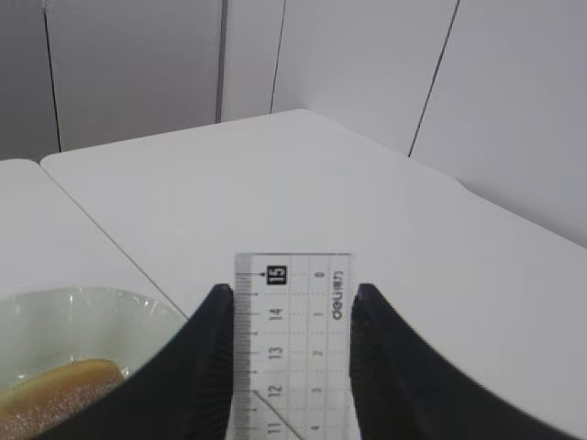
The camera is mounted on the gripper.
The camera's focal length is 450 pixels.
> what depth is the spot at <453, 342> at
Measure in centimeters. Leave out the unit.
48.9
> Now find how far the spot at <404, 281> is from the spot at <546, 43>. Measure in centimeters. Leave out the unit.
44.2
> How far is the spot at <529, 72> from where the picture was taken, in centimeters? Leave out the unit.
72.2
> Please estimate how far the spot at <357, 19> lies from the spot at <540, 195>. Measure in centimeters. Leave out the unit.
48.2
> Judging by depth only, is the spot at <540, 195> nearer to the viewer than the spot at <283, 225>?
no
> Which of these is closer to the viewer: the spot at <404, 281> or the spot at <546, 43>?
spot at <404, 281>
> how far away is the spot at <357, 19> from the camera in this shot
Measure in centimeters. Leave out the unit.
91.2
